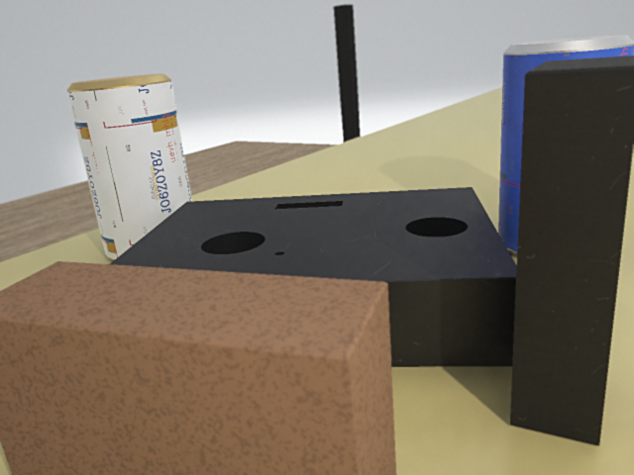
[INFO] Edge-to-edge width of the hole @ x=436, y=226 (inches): 1.2
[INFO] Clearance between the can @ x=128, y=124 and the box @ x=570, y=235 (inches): 9.4
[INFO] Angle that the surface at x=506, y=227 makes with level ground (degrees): 90
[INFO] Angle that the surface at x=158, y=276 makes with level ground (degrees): 0
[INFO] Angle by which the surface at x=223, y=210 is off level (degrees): 0
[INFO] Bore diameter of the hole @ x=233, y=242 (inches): 1.3
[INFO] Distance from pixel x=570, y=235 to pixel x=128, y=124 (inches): 10.6
